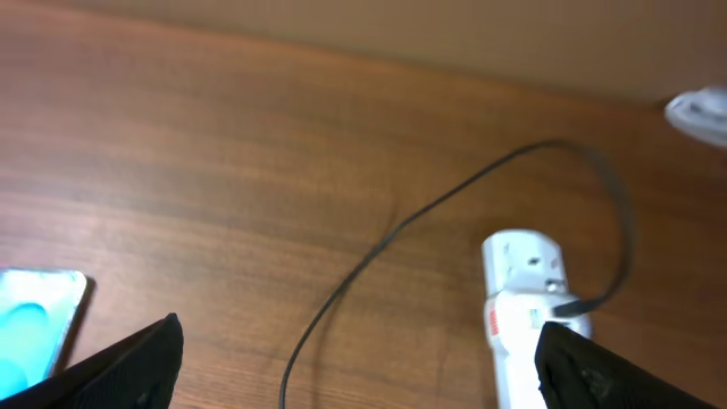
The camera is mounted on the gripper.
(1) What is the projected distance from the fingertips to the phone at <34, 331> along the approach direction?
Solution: About 144 mm.
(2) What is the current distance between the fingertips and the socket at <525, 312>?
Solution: About 217 mm.
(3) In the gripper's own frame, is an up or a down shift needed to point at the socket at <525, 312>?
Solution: Down.
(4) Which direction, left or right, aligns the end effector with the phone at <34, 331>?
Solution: Left.
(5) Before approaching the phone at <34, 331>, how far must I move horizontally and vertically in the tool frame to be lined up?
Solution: Left 255 mm, then down 138 mm.
